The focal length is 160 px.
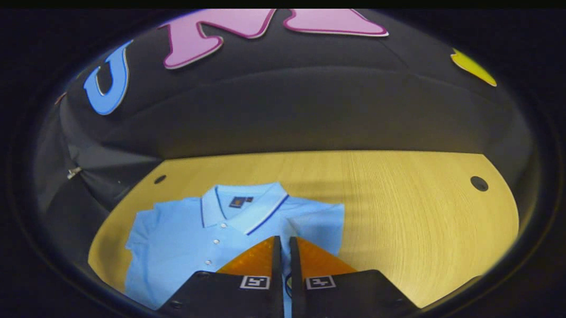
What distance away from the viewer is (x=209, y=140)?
1.332ft

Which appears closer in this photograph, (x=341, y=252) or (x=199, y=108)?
(x=341, y=252)

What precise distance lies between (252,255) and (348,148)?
341mm

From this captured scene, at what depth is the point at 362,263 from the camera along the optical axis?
144mm

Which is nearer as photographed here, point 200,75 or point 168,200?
point 200,75

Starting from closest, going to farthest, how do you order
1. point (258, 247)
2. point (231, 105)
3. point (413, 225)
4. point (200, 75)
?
point (258, 247) < point (413, 225) < point (200, 75) < point (231, 105)

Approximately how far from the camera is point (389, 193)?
241 mm

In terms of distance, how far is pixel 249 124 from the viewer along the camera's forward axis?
0.346 metres

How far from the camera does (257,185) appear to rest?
0.313m

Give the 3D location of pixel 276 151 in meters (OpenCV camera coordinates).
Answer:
(-0.016, -0.022, 0.420)

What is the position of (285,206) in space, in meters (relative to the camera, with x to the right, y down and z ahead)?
(0.004, 0.089, 0.256)

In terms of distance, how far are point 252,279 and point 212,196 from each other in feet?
0.900

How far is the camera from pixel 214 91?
0.266 metres

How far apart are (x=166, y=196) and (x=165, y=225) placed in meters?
0.139

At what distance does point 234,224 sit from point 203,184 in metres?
0.181

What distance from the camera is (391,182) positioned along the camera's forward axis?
0.264 metres

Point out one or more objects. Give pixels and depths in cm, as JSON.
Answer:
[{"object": "light blue shirt", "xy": [193, 236], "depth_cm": 21.3}, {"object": "wooden bench", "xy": [411, 215], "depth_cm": 18.4}]

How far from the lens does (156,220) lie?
24.2cm
